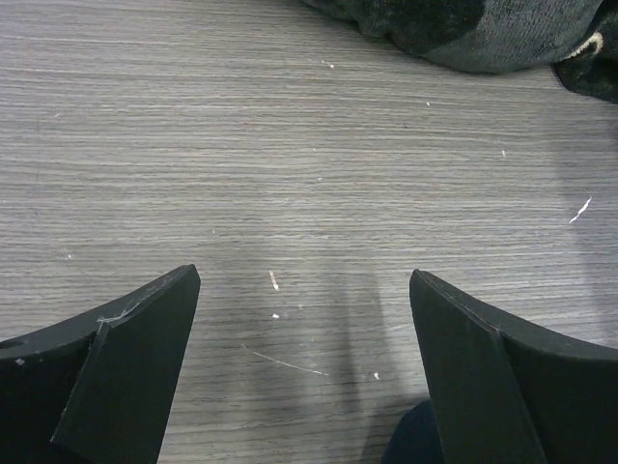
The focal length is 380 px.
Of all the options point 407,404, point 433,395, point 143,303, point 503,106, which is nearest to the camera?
point 143,303

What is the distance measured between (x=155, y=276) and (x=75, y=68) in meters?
0.141

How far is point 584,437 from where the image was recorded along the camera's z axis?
0.061 meters

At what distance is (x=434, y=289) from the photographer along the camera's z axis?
0.410 ft

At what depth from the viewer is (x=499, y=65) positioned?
0.235 metres

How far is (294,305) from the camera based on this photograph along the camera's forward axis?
7.30 inches

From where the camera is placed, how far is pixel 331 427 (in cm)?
16.8

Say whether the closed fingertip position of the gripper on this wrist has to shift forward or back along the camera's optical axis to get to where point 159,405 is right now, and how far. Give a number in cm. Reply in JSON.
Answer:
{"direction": "back", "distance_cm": 3.6}

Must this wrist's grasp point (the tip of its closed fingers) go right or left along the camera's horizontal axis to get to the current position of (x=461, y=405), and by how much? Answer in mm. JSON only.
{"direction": "right", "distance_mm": 44}

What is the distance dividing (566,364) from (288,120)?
19.3cm

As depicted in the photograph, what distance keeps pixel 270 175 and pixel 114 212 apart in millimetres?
83

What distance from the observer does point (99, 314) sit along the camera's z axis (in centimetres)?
9.5

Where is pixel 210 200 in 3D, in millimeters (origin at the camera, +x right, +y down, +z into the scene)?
(-52, -18, 201)

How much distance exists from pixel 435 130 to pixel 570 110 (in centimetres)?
10.0

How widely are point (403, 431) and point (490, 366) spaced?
8.6 centimetres

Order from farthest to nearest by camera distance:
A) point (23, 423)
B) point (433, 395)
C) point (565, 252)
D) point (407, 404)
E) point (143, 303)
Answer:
point (565, 252) > point (407, 404) > point (433, 395) > point (143, 303) > point (23, 423)

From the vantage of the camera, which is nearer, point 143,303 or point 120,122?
point 143,303

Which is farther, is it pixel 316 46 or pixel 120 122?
pixel 316 46

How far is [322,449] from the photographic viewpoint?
0.164 metres

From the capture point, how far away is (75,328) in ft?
0.283

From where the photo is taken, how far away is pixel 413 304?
0.148 metres

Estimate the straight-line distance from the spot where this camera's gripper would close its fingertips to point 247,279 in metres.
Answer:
0.048

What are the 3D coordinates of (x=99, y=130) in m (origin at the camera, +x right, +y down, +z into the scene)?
(-0.117, -0.058, 0.209)

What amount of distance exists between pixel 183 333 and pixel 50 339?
6.0cm

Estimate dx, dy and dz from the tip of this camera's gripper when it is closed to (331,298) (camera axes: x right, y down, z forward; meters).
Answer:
(0.013, 0.015, 0.039)

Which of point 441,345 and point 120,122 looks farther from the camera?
point 120,122

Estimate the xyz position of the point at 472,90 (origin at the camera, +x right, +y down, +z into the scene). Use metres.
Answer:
(0.108, -0.095, 0.248)
